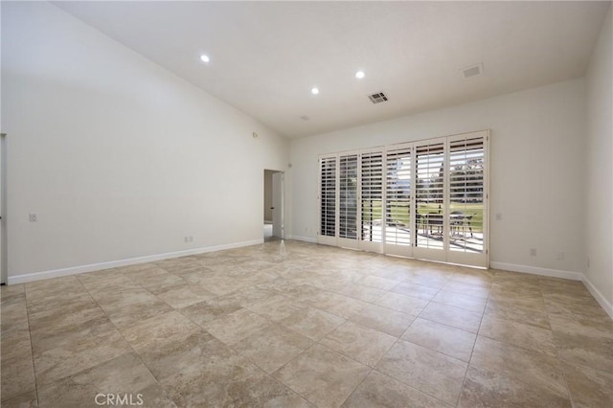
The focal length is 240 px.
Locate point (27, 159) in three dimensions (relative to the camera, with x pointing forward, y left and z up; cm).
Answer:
(367, 424, 68)

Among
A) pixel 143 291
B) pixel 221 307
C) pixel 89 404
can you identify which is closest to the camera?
pixel 89 404

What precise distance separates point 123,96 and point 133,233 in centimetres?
261

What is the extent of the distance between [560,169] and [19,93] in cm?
853

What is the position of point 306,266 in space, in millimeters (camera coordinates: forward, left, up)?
(4652, 9, -1209)

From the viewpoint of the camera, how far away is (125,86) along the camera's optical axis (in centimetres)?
459

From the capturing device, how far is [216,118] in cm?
600

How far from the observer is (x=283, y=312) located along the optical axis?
2723 millimetres

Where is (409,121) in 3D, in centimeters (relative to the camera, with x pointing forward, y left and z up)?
(549, -234, 188)

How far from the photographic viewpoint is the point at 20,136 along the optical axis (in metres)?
3.62

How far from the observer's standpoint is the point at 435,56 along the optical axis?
3662 millimetres

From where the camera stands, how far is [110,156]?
14.5ft

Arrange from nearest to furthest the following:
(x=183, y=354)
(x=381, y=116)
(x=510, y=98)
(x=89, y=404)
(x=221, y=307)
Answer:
(x=89, y=404) < (x=183, y=354) < (x=221, y=307) < (x=510, y=98) < (x=381, y=116)

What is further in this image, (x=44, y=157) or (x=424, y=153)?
(x=424, y=153)

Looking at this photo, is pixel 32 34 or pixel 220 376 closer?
pixel 220 376

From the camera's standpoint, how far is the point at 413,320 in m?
2.55

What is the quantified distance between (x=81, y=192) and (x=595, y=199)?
7.81m

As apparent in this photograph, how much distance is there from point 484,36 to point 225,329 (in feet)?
15.6

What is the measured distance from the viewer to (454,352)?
6.58 ft

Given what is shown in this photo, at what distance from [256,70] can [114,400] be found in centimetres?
494

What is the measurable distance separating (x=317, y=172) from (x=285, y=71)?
3224mm

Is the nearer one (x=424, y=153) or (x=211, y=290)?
(x=211, y=290)

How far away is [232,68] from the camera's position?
186 inches
